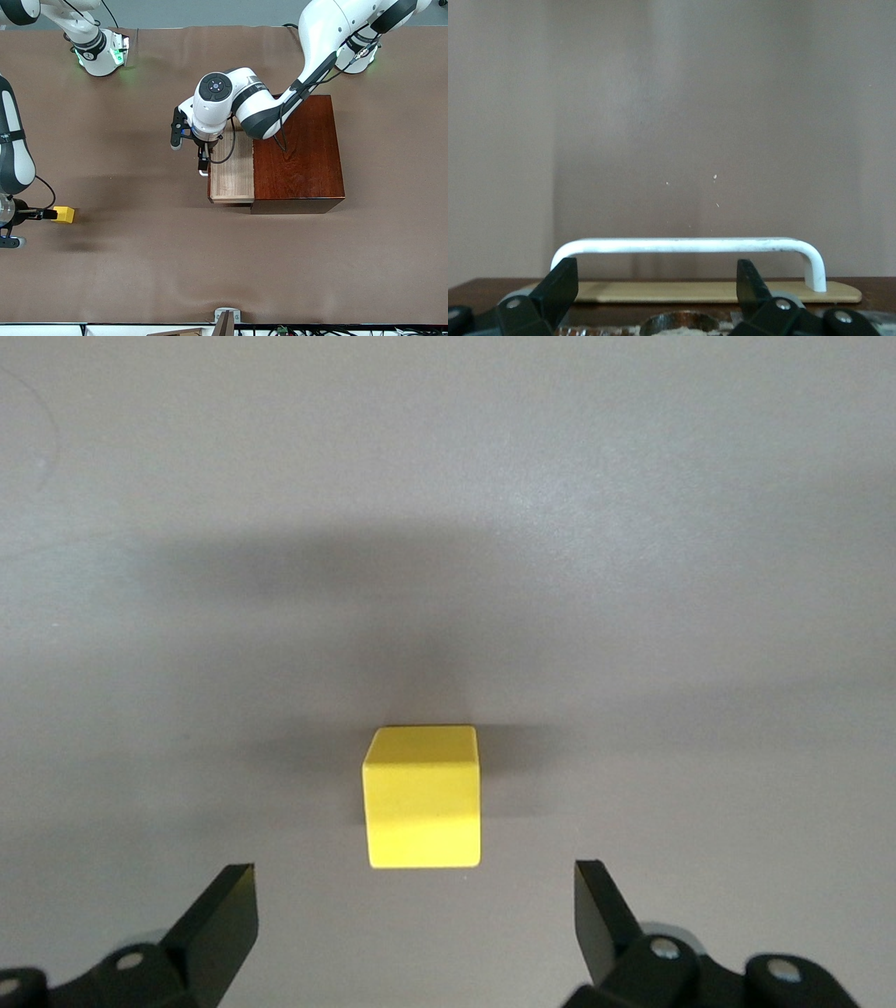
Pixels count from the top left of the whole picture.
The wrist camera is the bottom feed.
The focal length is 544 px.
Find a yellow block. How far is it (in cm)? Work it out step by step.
Position in the image: (421, 799)
Edges: (421, 726), (421, 868)
Size in the image = 868 - 726 = 142 px
Physical size: about 6.5 cm
Depth = focal length * physical size / size in the image = 544 * 6.5 / 142 = 24.9 cm
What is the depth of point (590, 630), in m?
0.259
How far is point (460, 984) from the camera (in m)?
0.308
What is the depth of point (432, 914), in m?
0.298
